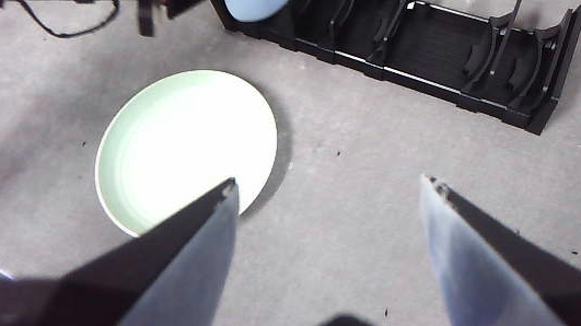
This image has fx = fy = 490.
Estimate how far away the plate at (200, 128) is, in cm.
52.5
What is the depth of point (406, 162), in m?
0.526
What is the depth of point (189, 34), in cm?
64.1
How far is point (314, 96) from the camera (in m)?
0.577
